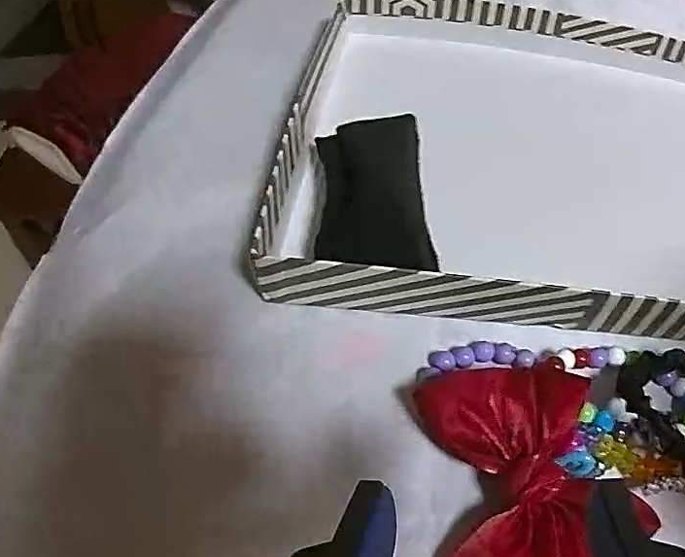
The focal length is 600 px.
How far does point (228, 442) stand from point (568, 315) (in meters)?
0.159

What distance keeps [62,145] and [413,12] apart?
0.676 m

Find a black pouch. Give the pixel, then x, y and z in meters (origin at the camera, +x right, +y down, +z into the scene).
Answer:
[372,196], at (0.013, -0.037, 0.267)

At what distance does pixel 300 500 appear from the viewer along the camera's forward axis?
229 millimetres

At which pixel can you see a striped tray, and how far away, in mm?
(571,313), 249 mm

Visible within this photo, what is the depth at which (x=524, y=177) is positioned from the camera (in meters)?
0.317

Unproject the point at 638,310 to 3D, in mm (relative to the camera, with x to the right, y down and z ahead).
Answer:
(129, 13, 238)

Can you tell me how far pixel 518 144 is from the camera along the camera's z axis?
33.2 cm

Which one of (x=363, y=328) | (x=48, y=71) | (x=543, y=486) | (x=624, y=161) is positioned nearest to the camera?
(x=543, y=486)

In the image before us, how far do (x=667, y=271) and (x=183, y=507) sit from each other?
26.2 centimetres

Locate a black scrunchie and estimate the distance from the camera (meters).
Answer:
(683,396), 0.235 meters

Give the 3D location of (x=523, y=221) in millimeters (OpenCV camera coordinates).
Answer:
(93, -31, 300)

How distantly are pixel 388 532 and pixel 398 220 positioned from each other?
169 millimetres

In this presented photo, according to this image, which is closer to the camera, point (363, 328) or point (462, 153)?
point (363, 328)

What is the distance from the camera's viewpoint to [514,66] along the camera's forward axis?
0.375 metres

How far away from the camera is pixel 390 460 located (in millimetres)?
236

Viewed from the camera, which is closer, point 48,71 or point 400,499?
point 400,499

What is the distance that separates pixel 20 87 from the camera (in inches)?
67.43

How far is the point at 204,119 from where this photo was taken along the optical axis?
0.361m

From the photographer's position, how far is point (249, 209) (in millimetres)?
315

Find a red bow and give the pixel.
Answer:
(528,498)
